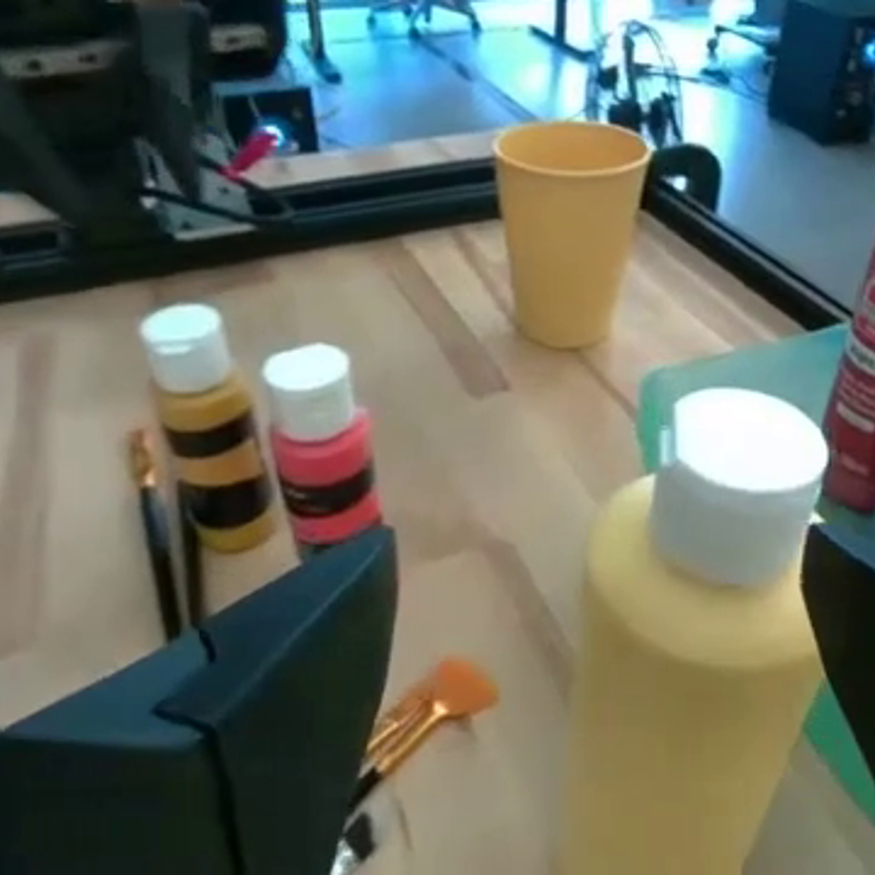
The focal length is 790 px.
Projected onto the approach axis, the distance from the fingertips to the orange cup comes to thirty-two centimetres.
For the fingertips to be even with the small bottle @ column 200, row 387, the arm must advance seventeen centimetres.
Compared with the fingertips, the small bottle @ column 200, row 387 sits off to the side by thirteen centimetres left.
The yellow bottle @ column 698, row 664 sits three centimetres from the gripper's fingertips.
